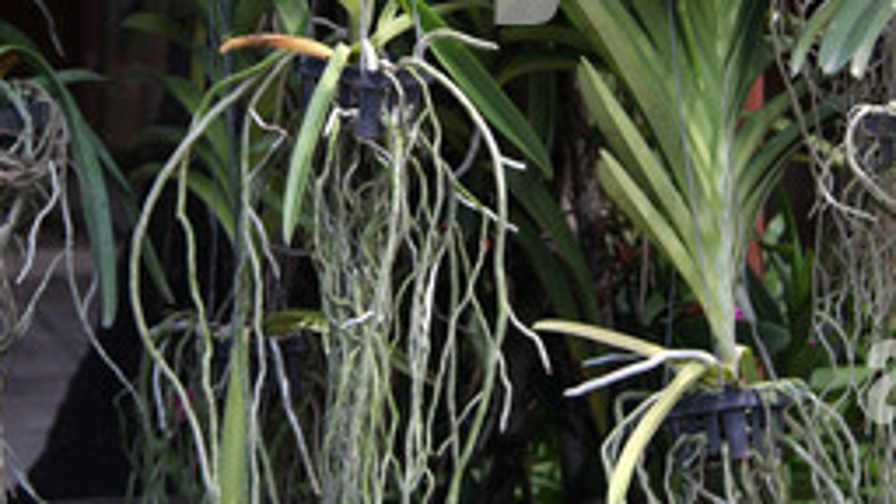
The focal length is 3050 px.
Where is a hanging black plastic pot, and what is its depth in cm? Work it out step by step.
Location: (362, 92)
Endpoints: (299, 75), (411, 103)
Span in pixels = sqrt((411 - 299)^2 + (103 - 75)^2) = 115 px
Physical span ≈ 8.0 cm
Depth = focal length * physical span / span in pixels = 3050 * 8.0 / 115 = 212.2 cm
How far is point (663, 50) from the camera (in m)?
2.206
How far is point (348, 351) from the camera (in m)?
2.134
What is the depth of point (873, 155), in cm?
226.7
